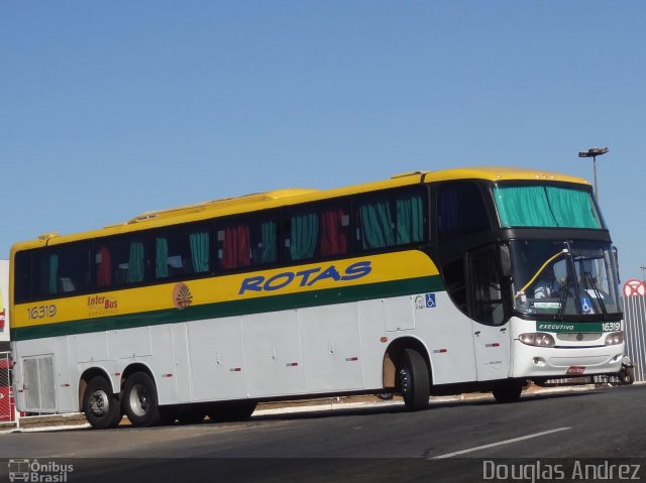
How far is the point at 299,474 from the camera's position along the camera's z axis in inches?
479

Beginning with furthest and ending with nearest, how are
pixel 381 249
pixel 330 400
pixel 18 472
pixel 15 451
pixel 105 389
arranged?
pixel 330 400 > pixel 105 389 > pixel 381 249 > pixel 15 451 > pixel 18 472

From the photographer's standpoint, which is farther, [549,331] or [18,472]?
[549,331]

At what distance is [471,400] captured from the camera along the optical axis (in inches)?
1085

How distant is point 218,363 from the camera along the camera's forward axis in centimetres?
2364

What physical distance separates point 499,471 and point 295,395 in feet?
38.4

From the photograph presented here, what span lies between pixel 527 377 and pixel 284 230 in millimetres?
5571

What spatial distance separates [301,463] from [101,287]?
12795 millimetres

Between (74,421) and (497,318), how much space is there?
63.6ft

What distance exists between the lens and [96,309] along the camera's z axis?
82.6 feet

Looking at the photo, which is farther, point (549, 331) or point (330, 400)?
point (330, 400)

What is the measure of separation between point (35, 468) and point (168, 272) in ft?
30.1

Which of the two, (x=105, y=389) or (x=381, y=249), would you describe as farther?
(x=105, y=389)

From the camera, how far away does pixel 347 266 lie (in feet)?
70.7

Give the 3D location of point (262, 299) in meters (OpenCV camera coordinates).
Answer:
(-1.17, 1.14, 22.78)

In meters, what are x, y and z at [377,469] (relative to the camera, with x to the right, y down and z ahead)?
(0.56, 2.36, 12.09)

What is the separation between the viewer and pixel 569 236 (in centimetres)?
2078

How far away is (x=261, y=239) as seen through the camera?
2281cm

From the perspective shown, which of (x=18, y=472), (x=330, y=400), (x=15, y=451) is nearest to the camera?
(x=18, y=472)

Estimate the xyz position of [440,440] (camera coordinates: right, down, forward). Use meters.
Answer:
(1.47, 2.48, 14.57)

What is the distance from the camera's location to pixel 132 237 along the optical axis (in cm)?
2480

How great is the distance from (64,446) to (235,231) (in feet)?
20.1

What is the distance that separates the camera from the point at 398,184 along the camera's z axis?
21.3 meters
